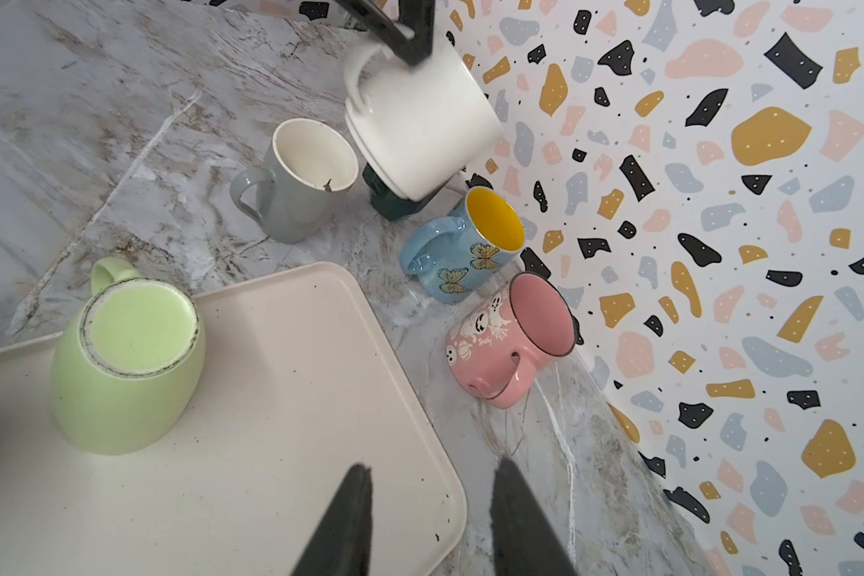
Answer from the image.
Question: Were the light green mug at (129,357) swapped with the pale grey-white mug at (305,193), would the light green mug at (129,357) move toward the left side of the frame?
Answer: no

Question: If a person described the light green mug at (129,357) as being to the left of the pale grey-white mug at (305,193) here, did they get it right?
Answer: yes

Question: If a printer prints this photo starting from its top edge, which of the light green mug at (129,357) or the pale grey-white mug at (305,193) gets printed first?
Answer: the pale grey-white mug

